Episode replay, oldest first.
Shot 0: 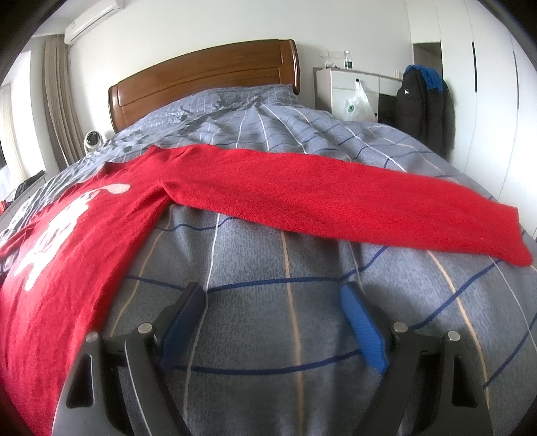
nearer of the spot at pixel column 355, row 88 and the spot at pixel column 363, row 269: the spot at pixel column 363, row 269
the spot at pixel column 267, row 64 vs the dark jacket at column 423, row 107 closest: the dark jacket at column 423, row 107
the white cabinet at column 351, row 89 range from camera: 44.2 inches
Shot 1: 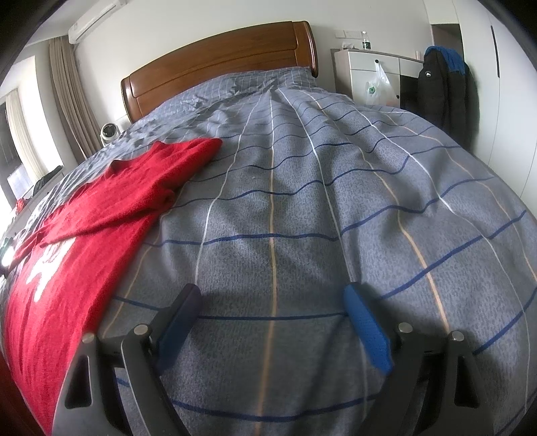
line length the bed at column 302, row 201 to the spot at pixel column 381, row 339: 4.0 inches
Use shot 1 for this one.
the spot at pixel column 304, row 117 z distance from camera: 10.6 inches
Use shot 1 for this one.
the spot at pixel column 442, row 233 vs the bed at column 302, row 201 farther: the bed at column 302, row 201
